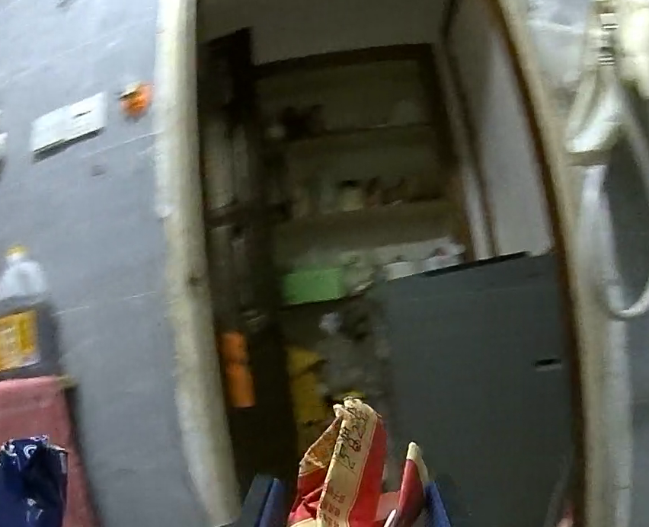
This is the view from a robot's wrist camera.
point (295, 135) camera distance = 2.18 m
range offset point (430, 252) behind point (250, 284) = 0.43 m
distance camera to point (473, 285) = 1.11 m
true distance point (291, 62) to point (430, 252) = 1.16 m
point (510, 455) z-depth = 1.03 m
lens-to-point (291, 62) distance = 2.20 m
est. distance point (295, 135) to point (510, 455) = 1.68 m
